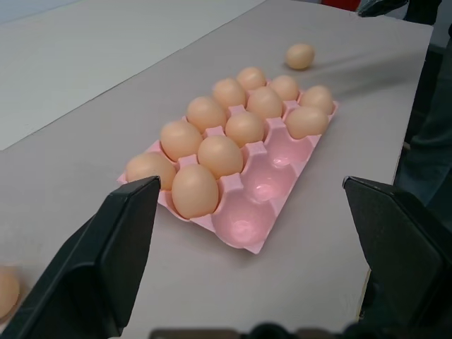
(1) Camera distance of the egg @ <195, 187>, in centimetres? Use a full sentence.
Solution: Seen from the camera, the egg @ <195, 187> lies at a depth of 21.4cm.
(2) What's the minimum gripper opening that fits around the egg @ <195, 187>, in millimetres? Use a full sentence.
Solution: For the egg @ <195, 187>, the width is 37mm.
